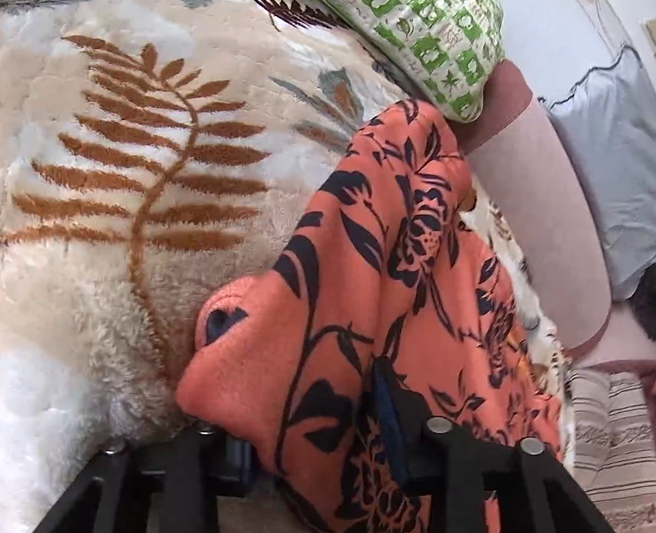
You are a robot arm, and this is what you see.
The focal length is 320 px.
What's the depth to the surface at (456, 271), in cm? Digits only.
21.7
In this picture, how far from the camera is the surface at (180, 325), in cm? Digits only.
8.4
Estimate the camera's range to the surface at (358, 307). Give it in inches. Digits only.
4.5
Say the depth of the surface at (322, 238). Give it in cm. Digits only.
11.1
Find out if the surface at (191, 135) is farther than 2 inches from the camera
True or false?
True
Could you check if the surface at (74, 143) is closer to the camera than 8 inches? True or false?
True
